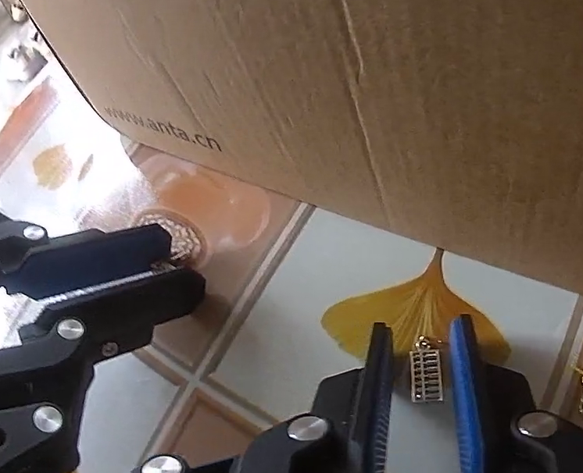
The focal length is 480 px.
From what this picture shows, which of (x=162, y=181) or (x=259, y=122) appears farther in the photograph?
(x=162, y=181)

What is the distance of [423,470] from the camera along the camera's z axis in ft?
0.360

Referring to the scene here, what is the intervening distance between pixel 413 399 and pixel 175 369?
7.6 cm

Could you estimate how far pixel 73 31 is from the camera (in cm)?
14.9

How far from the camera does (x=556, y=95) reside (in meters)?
0.067

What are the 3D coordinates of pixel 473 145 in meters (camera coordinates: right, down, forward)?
(0.036, -0.019, 0.091)

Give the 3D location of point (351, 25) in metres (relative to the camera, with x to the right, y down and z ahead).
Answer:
(0.009, -0.038, 0.081)

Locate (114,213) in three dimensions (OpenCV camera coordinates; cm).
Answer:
(-7.6, -0.9, 19.6)

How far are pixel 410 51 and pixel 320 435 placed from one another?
0.227ft

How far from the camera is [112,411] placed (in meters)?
0.148

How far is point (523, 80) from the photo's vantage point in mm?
69

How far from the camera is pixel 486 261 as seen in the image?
0.130 m

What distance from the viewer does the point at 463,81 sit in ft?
0.253

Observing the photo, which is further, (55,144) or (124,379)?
(55,144)

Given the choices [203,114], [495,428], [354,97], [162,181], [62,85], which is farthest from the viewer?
[62,85]

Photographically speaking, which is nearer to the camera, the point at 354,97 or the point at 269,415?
the point at 354,97

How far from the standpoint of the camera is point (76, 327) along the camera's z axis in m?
0.116

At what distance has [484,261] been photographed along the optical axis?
5.16 inches

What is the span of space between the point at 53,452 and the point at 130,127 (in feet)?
0.477

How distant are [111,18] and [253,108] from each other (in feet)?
0.176

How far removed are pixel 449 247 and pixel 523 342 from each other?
35 mm

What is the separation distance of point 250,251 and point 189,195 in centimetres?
4.1

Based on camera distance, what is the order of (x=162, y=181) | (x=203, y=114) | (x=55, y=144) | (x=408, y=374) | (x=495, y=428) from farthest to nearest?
(x=55, y=144), (x=162, y=181), (x=203, y=114), (x=408, y=374), (x=495, y=428)
